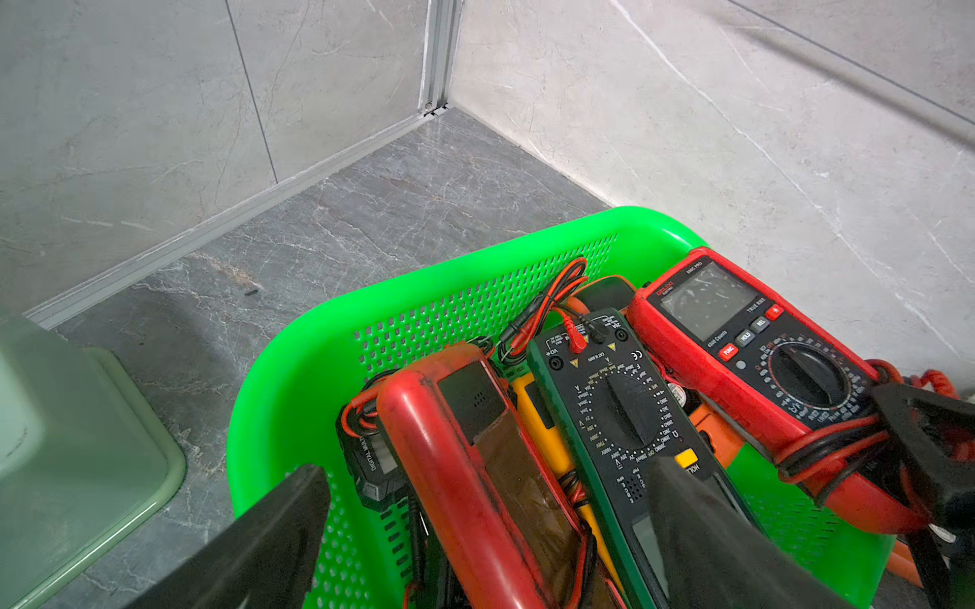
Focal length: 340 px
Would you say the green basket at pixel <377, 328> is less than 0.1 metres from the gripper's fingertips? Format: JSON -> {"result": false}
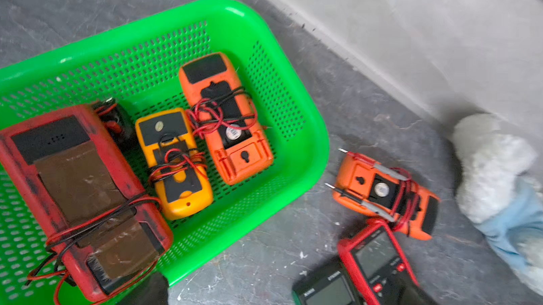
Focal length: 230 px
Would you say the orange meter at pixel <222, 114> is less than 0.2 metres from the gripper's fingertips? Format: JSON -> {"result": false}
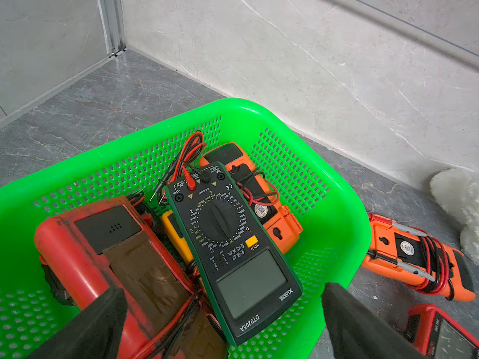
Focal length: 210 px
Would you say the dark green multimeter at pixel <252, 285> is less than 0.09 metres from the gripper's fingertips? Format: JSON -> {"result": false}
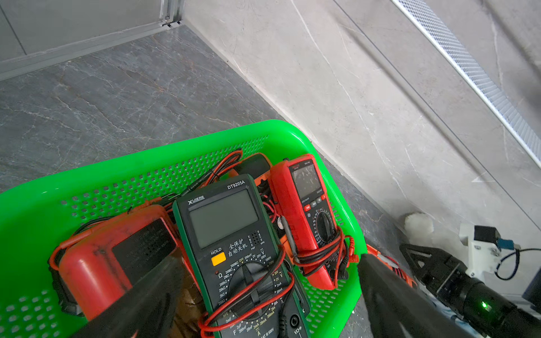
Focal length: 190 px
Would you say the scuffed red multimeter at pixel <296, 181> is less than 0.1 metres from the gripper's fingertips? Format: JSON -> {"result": false}
